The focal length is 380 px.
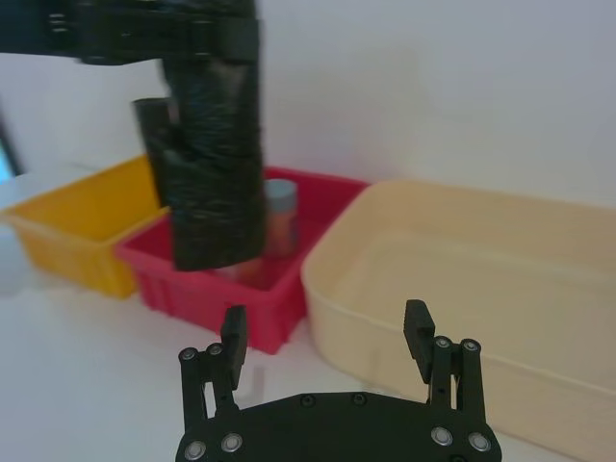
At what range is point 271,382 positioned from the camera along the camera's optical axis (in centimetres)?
30.6

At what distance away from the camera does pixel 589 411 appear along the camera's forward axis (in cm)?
21.2

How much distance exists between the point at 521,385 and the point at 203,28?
0.256m

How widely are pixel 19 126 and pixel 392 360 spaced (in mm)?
849

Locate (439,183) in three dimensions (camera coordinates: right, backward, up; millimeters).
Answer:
(154, -445, 55)

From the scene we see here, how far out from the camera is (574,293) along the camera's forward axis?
1.278 feet

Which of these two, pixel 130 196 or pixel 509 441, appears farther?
pixel 130 196

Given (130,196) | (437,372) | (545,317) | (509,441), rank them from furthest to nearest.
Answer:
(130,196), (545,317), (509,441), (437,372)

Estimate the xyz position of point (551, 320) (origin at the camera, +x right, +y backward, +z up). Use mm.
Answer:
(231, -359, -86)

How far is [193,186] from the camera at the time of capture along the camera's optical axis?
19.7 centimetres

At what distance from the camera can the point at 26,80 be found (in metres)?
0.678

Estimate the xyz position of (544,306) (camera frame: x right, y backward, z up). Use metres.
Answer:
(0.234, -0.374, -0.076)

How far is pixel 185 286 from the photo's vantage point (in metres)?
0.316

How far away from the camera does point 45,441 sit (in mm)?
267

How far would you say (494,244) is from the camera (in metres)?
0.439

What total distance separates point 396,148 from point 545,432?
312 millimetres

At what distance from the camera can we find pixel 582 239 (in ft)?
1.301

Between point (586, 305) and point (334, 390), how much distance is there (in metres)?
0.272

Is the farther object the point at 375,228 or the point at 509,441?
the point at 375,228

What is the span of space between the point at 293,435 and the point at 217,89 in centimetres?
15.2

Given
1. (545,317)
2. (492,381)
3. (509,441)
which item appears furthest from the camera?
(545,317)

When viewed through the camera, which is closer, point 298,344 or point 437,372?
point 437,372

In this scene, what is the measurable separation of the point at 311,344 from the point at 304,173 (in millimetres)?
236
